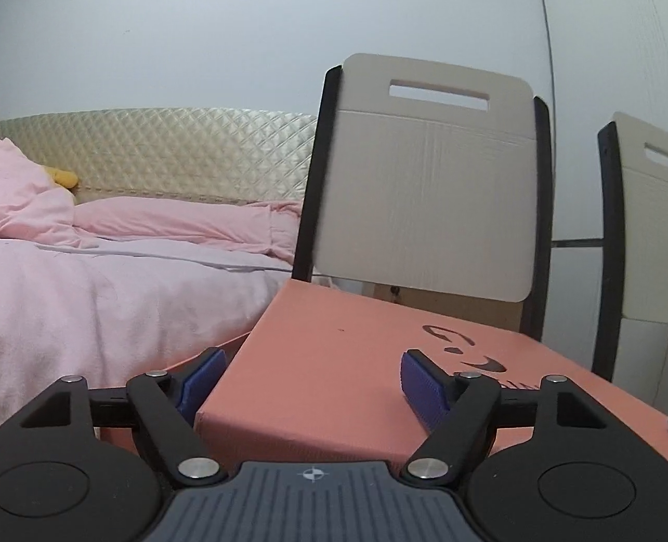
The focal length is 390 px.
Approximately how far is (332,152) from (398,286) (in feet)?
0.644

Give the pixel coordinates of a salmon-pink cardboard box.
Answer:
[343,356]

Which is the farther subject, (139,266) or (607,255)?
(607,255)

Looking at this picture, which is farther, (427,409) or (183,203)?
(183,203)

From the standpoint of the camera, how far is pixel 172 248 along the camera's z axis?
48.8 cm

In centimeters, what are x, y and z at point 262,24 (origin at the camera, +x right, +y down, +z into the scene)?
(-27.8, -99.5, 133.2)

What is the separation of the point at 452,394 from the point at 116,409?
0.304ft

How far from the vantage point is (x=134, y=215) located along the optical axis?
86.7 centimetres

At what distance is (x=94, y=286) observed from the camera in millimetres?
214

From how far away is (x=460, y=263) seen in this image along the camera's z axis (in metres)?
0.478

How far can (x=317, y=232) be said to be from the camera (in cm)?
49.9

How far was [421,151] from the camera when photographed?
1.623ft

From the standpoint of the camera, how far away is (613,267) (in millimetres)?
453

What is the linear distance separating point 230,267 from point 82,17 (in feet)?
6.357

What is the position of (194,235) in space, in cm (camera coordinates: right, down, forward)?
(-32.0, -8.0, 85.9)

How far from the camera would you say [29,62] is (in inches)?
54.33

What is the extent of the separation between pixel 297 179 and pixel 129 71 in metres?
0.935

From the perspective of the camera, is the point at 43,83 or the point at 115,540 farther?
the point at 43,83
